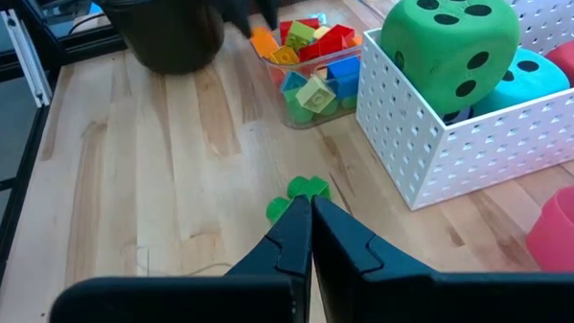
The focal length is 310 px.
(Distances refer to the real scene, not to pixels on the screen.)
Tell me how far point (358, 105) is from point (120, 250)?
1.021 ft

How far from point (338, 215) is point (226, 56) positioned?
48.9cm

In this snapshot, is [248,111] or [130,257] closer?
[130,257]

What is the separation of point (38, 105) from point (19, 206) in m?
0.20

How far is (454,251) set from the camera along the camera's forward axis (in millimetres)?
289

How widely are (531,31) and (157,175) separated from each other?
0.48 m

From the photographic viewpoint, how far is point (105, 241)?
0.34 meters

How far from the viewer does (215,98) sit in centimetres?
45.9

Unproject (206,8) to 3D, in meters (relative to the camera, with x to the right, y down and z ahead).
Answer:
(-0.115, -0.220, 0.444)

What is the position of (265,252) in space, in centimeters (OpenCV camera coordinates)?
(-0.4, 1.9, 6.6)

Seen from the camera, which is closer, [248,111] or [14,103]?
[248,111]

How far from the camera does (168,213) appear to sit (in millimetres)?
349

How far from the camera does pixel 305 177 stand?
35.8cm

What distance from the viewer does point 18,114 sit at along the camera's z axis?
489 millimetres

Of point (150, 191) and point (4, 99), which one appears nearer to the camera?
point (150, 191)

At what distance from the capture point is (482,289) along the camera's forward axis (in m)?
0.04

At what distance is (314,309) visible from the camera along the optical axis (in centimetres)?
27.2
